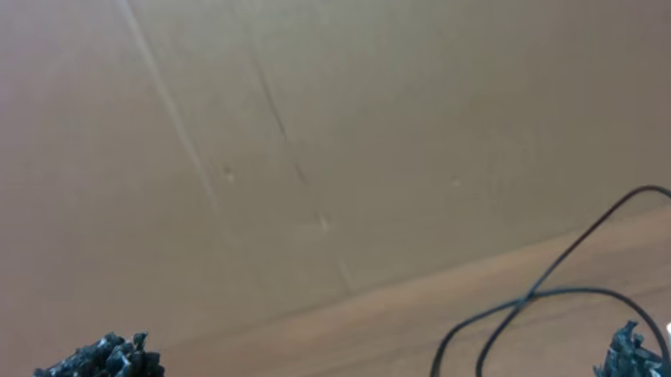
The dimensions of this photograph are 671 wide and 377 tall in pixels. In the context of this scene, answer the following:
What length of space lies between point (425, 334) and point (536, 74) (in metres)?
0.34

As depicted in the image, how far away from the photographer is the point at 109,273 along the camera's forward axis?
2.456 ft

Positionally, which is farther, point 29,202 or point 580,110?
point 29,202

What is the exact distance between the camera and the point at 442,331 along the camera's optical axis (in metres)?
0.51

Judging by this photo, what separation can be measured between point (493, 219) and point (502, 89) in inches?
6.72

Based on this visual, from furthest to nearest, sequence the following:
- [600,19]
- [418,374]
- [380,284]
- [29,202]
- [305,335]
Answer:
1. [29,202]
2. [380,284]
3. [305,335]
4. [600,19]
5. [418,374]

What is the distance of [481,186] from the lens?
1.975ft

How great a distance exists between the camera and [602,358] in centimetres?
37.8

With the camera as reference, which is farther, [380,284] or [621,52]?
[380,284]

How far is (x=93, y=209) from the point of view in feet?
2.37

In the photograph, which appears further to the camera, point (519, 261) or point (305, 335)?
point (305, 335)

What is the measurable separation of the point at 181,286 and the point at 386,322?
332 millimetres

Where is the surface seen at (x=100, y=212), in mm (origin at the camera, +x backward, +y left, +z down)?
(-720, 343, 35)

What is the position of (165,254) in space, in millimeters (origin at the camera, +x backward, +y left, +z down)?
(-720, 249, 98)

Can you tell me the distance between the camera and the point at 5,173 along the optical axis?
0.73 metres

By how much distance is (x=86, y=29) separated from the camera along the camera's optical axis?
2.121 feet

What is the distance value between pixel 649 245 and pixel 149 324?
2.327ft

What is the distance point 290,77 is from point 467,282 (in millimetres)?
345

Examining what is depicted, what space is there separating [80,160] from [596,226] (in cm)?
71.4

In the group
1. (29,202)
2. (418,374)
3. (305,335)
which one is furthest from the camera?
(29,202)

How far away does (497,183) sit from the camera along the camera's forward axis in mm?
597

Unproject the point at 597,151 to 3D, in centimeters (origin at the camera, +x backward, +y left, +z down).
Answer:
(-56.2, -32.9, -4.6)

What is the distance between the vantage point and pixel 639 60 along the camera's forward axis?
1.717 ft
